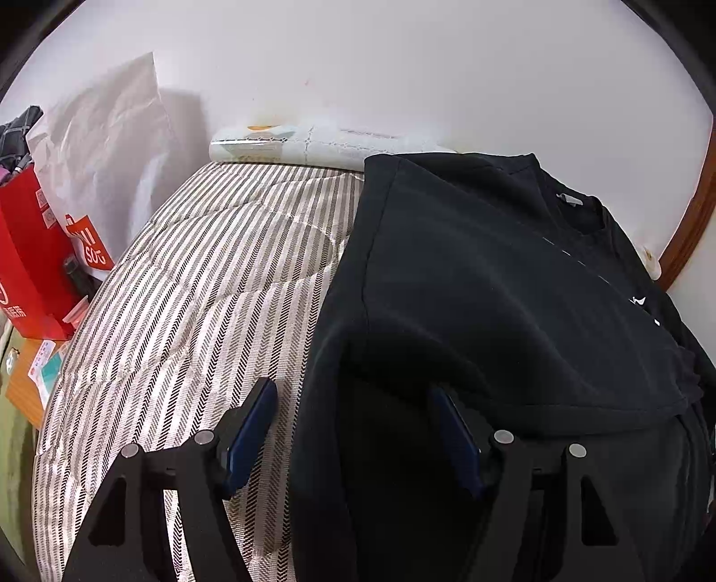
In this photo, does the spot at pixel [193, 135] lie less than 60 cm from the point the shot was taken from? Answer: Yes.
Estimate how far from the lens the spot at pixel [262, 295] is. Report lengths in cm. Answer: 15.6 cm.
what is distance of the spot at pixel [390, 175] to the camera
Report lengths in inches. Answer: 8.9 in.
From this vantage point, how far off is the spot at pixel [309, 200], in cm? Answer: 22.9 cm.
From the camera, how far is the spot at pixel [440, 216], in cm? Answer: 19.6 cm.
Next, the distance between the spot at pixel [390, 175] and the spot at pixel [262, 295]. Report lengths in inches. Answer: 6.2 in.
